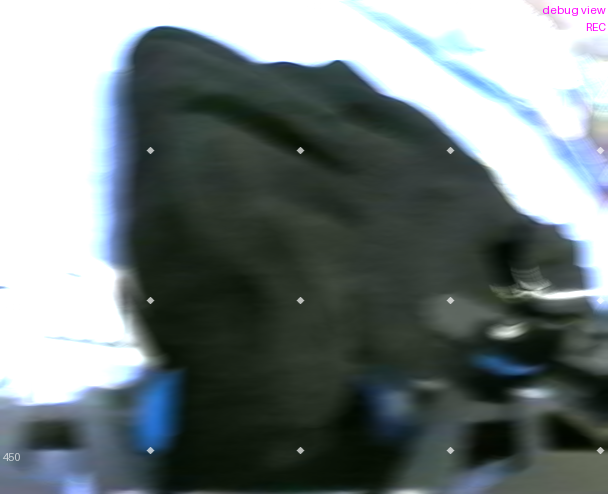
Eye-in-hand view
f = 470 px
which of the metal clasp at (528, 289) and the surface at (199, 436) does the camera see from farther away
the metal clasp at (528, 289)
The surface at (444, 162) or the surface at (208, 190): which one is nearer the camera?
the surface at (208, 190)
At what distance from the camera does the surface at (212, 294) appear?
131 mm
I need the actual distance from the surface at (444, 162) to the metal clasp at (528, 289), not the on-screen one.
106 mm
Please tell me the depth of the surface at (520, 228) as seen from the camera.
340 mm
